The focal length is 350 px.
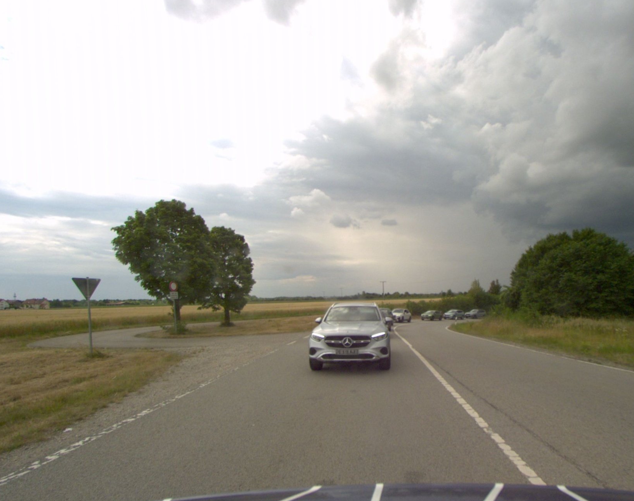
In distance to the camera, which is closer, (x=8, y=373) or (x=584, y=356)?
(x=584, y=356)

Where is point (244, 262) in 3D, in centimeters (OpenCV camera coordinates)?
(-551, 113, 3039)

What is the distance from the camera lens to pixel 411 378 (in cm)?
732

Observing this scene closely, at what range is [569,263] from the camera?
22.6 metres

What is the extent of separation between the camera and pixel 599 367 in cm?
787

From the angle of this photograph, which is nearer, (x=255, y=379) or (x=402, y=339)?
(x=255, y=379)

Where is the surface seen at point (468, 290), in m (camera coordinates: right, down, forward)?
(33.39, 8.46, 72.48)

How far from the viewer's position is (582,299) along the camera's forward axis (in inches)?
810

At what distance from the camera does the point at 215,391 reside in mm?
7164

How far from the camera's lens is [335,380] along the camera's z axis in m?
7.59

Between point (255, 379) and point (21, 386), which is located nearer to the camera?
point (255, 379)

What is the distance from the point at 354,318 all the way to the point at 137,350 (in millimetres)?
10511

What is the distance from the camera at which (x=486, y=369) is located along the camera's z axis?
8.15 metres

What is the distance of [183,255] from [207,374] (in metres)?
14.9

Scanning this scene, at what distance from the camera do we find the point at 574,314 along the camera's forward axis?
2061 cm

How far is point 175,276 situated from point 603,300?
2776 cm

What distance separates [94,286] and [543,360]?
48.6 feet

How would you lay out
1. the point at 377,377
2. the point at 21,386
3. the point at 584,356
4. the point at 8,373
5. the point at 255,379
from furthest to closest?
the point at 8,373 > the point at 584,356 > the point at 21,386 > the point at 255,379 > the point at 377,377

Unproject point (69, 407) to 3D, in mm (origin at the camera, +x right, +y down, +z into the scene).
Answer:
(-4204, 2768, 6658)

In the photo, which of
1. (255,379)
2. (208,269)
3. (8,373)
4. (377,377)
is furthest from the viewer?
(208,269)

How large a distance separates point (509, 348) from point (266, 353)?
924cm

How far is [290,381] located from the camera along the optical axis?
7.68 m

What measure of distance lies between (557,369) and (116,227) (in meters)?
23.8
